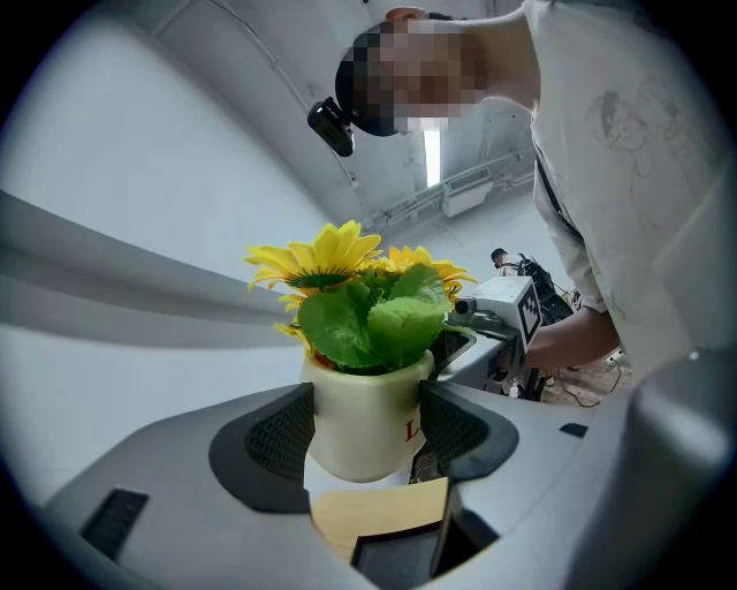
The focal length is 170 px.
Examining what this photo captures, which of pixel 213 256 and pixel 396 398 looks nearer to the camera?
pixel 396 398

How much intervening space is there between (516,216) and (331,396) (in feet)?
15.13

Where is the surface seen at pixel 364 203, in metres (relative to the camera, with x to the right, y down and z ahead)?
(-0.081, -1.501, 2.607)

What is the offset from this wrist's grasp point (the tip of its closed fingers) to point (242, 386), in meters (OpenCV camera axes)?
(-0.403, 0.229, 0.322)

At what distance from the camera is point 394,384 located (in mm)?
96

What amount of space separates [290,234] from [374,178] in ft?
6.58

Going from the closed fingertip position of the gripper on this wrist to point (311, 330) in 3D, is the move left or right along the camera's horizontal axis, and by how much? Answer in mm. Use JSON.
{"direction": "left", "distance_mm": 43}

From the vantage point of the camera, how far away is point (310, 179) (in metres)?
1.76

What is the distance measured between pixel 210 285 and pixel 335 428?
20.62 inches

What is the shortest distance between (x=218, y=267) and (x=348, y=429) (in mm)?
505

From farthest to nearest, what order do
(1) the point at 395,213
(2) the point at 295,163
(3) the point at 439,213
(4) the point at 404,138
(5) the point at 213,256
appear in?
(3) the point at 439,213 → (1) the point at 395,213 → (4) the point at 404,138 → (2) the point at 295,163 → (5) the point at 213,256

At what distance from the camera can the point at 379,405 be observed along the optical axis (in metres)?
0.09

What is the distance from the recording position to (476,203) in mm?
3026

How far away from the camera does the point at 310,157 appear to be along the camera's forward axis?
1534mm

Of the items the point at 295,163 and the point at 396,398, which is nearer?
the point at 396,398

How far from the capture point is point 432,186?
2.20m

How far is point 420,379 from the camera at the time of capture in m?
0.10

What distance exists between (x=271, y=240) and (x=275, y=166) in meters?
1.02

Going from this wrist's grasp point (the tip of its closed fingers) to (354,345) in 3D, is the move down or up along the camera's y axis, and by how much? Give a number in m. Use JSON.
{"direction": "up", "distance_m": 0.024}

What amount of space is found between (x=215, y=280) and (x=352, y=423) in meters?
0.52

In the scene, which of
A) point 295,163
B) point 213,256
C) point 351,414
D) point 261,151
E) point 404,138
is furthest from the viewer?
point 404,138

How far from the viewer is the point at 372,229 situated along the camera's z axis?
3029 millimetres

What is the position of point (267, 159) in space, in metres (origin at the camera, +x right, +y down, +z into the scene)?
(-0.805, -1.082, 1.044)

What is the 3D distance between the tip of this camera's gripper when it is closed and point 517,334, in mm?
128

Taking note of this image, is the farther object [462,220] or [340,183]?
[462,220]

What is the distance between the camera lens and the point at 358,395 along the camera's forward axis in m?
0.09

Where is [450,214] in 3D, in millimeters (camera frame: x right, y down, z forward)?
(1660, -1659, 3162)
